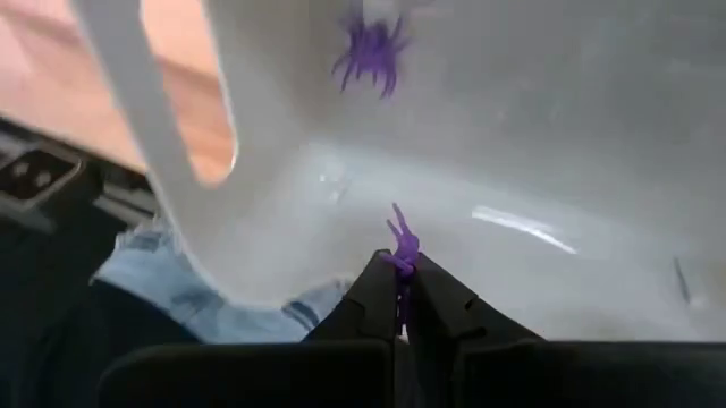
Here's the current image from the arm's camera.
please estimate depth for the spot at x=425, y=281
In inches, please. roughly 3.2 in
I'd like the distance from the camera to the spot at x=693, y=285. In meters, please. roughly 0.139 m
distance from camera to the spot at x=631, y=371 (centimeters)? roughly 3.4 cm
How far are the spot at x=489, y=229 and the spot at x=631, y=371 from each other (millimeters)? roughly 127 mm
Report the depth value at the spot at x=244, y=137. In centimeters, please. roughly 13.0 cm
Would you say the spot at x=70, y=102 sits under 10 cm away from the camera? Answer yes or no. no
